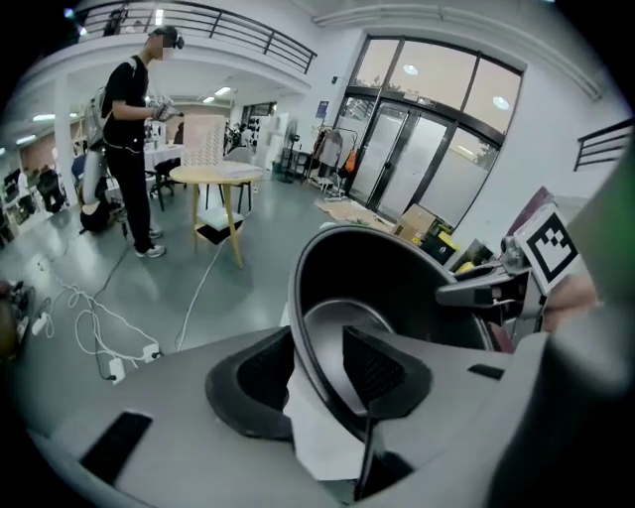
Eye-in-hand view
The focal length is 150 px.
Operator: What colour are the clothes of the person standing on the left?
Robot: Black
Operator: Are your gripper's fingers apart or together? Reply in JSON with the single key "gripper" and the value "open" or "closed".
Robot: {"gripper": "open"}
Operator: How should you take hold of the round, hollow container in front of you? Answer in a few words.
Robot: Grip its rim, keep it steady
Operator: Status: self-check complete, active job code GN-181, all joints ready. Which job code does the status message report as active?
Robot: The active job code is GN-181.
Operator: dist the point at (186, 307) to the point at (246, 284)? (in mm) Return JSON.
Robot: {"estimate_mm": 446}
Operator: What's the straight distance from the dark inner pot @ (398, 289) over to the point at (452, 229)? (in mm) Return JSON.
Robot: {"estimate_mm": 3259}
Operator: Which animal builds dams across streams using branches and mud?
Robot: Beavers build dams across streams using branches and mud.
